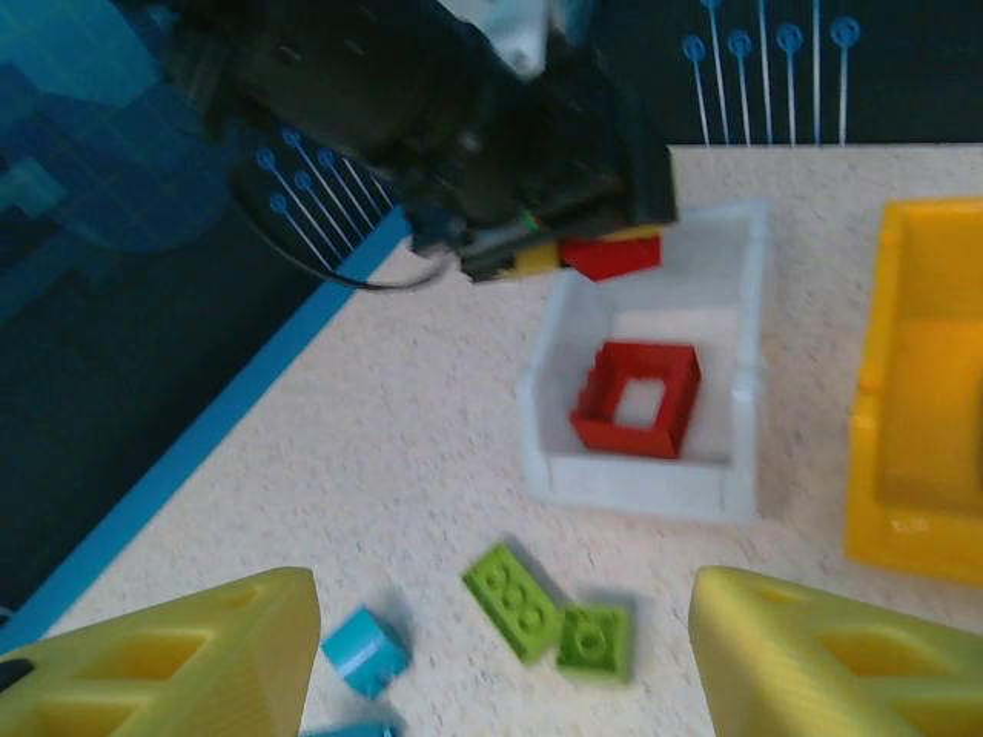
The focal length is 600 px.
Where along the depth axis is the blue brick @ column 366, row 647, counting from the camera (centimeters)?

around 32.1 centimeters

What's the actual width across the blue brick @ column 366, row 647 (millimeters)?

around 41 millimeters

